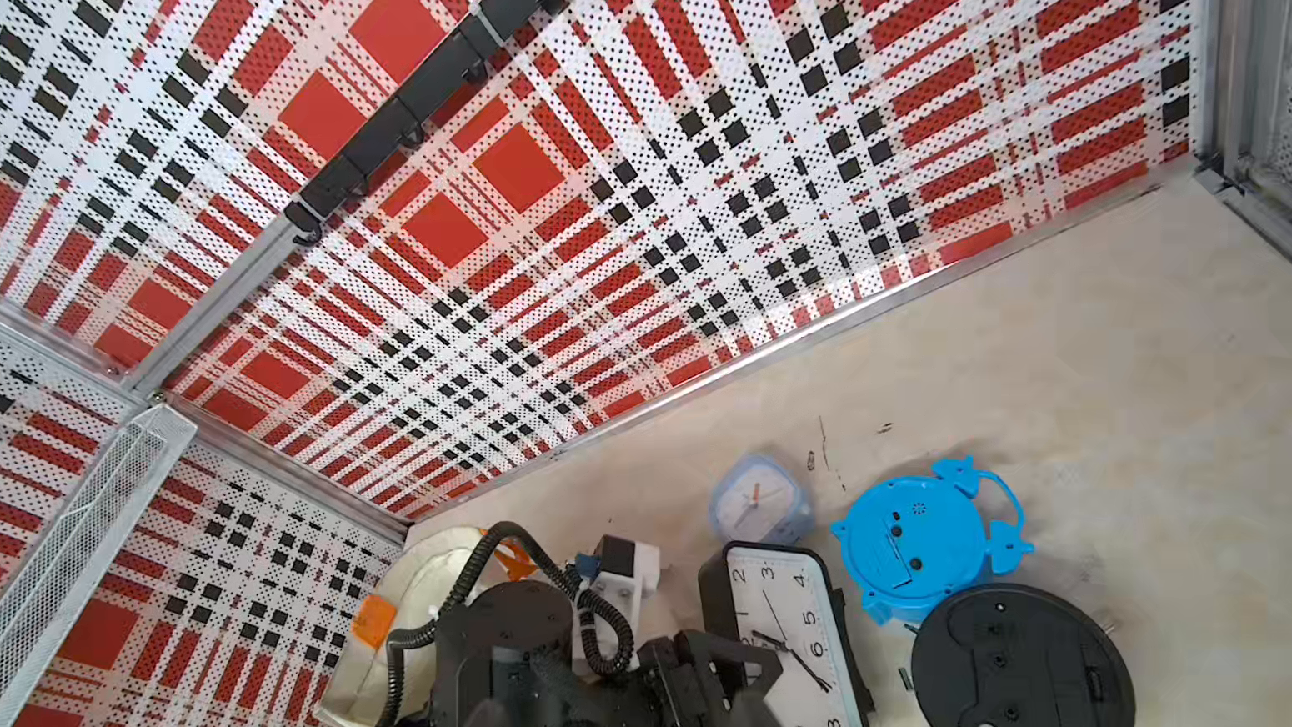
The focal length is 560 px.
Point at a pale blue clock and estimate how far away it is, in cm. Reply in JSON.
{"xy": [758, 504], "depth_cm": 58.7}
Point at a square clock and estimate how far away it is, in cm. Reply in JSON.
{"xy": [797, 614], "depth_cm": 48.3}
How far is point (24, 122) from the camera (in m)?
0.541
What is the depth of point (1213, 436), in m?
0.406
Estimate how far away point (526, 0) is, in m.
0.445
